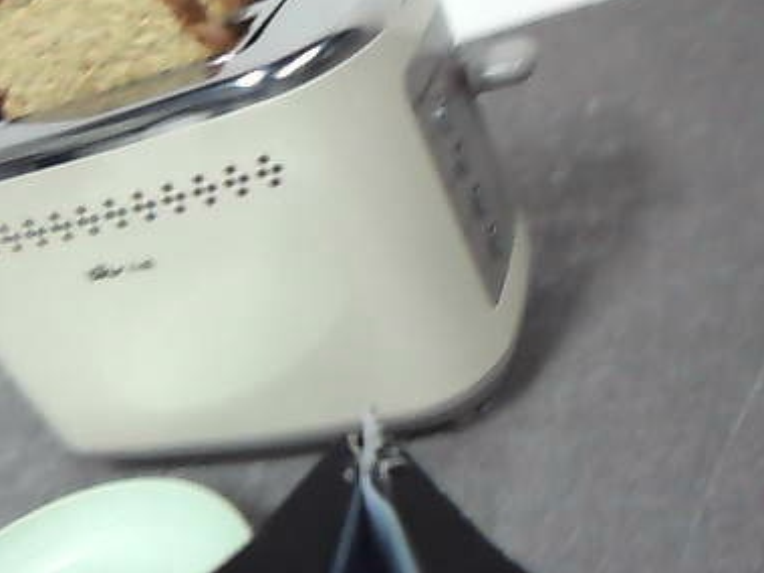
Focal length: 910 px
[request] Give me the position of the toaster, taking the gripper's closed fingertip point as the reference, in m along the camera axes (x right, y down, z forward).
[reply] (-0.042, -0.039, 0.205)
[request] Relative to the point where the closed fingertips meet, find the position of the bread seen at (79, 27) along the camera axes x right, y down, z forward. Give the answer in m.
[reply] (-0.109, -0.123, 0.213)
